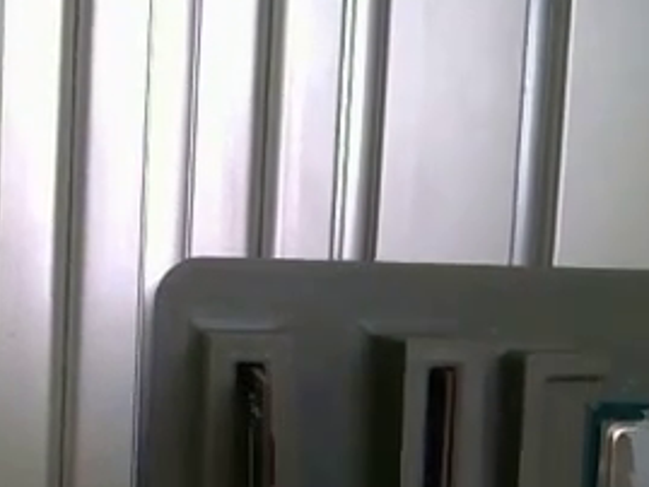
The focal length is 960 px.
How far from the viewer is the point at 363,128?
0.683 feet

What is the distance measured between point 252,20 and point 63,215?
56mm

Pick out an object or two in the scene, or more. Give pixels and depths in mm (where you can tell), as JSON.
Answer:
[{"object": "ram", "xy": [254, 485]}, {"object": "grey tray", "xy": [384, 317], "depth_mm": 196}]

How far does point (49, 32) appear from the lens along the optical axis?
19.6cm

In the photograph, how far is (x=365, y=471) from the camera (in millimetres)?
194

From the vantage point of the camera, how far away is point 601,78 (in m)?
0.220

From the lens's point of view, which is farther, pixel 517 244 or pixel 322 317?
pixel 517 244

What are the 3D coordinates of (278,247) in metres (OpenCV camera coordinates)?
(-0.010, 0.001, 0.203)

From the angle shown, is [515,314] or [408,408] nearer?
[408,408]

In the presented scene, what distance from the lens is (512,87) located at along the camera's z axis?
0.708 ft

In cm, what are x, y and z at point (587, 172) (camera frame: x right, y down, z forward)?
(5.5, -1.4, 21.8)

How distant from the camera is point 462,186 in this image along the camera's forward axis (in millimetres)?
212

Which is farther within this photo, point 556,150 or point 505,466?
point 556,150

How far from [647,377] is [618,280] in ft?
0.068

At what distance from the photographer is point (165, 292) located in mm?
189

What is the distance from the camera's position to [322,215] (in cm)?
20.5

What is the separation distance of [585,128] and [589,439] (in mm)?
67

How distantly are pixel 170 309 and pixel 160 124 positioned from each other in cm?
3.9
